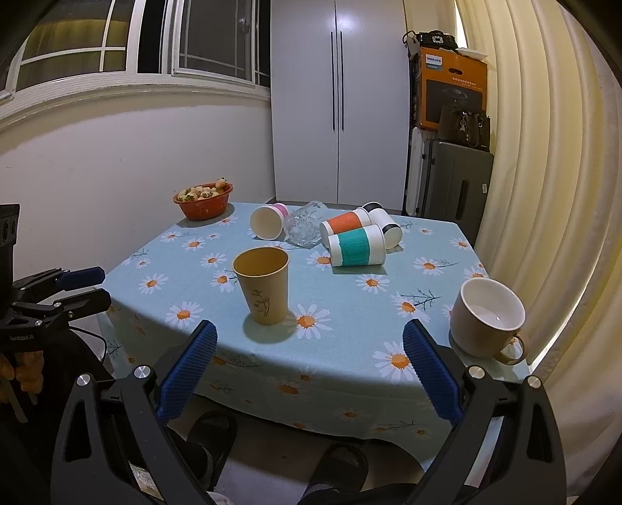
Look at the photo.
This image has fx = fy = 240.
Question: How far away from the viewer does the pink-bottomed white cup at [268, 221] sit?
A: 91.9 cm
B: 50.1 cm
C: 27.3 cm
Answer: B

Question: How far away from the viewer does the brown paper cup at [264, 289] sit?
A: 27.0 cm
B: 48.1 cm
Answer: A

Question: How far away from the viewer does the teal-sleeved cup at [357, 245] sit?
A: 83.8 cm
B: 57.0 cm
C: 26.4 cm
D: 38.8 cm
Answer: D

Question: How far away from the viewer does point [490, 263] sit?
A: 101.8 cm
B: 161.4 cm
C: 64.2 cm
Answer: A

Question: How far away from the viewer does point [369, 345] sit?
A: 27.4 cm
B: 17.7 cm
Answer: A

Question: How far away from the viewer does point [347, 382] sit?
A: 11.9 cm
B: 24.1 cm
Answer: B

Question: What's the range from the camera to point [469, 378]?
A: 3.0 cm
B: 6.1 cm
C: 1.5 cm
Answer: B

